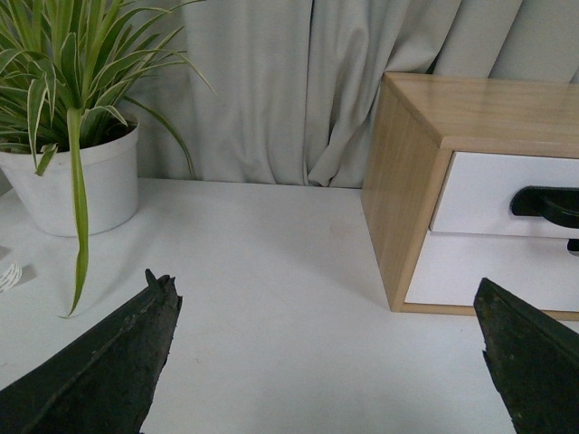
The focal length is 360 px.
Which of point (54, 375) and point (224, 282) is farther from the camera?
point (224, 282)

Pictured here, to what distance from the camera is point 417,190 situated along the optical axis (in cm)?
34.3

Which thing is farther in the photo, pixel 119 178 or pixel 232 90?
pixel 232 90

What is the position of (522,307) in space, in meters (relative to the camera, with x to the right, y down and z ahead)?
(0.055, 0.020, 0.084)

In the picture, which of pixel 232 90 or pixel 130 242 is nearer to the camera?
pixel 130 242

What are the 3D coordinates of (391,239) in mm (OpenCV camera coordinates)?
(120, 20, 426)

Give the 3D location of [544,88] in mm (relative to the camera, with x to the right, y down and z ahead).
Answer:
(339, -178, 475)

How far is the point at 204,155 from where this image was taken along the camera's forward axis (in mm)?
614

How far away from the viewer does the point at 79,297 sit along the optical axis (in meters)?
0.374

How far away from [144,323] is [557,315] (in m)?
0.473

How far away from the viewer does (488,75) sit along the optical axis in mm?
524

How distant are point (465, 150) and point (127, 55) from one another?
14.95 inches

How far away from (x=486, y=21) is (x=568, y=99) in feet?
0.472

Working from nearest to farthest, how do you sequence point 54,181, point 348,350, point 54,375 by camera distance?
point 54,375 → point 348,350 → point 54,181

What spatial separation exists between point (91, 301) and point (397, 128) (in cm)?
39.9

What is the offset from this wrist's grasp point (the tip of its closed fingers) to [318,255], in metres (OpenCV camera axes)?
(0.030, 0.027, 0.391)

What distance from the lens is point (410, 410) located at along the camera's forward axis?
318 mm

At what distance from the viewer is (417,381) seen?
1.122ft

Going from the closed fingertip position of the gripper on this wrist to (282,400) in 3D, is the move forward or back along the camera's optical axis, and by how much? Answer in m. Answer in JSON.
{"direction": "forward", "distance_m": 0.217}

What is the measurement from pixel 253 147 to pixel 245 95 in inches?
3.46

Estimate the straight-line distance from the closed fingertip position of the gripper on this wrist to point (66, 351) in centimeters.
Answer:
6.3

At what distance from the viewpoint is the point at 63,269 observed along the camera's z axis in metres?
0.435

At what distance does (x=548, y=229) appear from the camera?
33.4 cm

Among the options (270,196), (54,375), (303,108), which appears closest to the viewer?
(54,375)

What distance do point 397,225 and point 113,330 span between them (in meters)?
0.366

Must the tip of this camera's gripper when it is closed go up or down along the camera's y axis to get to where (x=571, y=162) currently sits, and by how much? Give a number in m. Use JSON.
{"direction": "up", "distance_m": 0.069}

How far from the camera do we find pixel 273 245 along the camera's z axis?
1.658 feet
